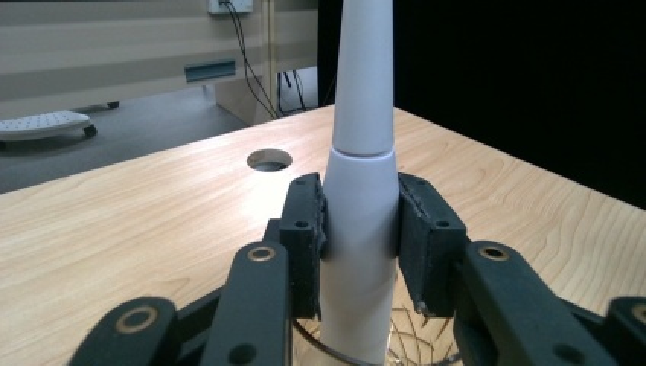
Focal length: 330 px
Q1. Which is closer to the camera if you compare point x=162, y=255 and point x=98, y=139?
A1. Point x=162, y=255 is nearer.

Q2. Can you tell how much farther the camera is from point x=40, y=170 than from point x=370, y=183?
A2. 1.16 meters behind.

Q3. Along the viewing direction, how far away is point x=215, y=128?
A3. Close to 1.62 meters.

